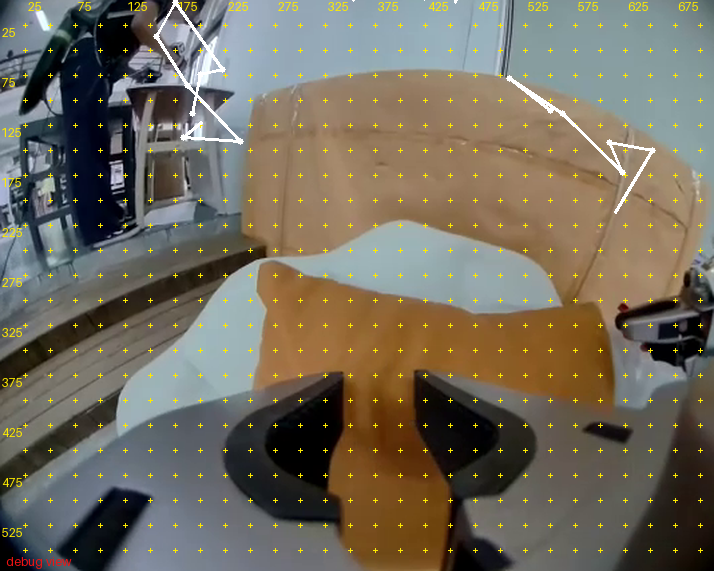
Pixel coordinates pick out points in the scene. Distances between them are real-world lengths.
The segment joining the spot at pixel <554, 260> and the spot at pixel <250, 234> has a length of 144 cm.
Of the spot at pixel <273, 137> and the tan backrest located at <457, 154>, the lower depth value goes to the tan backrest located at <457, 154>.
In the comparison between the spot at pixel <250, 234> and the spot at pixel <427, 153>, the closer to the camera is the spot at pixel <427, 153>.
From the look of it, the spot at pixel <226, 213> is 116 cm from the camera.
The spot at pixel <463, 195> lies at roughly 52 cm from the camera.
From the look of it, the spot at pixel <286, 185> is 88 cm from the camera.
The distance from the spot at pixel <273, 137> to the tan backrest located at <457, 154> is 87 cm.
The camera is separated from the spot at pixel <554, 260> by 44 cm.
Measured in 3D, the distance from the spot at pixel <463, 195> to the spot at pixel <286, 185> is 78 cm.
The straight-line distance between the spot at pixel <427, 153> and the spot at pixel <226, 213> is 124 cm.
